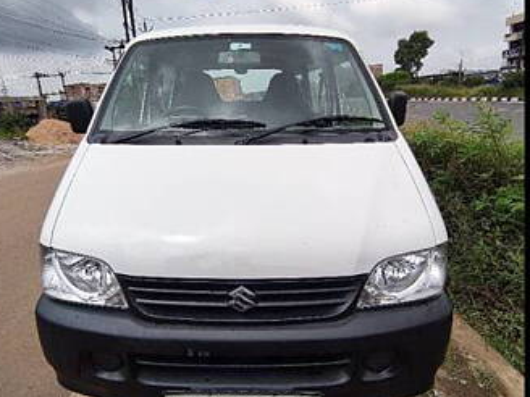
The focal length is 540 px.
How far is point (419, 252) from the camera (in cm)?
192.9
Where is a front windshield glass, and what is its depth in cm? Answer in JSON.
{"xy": [238, 86], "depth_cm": 297.6}
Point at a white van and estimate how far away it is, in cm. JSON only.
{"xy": [243, 233], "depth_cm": 186.4}
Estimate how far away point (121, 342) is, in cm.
185.5
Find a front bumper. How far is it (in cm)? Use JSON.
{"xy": [248, 352], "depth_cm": 181.4}
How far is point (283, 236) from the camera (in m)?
1.856
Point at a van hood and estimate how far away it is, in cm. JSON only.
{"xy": [241, 210], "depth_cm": 194.4}
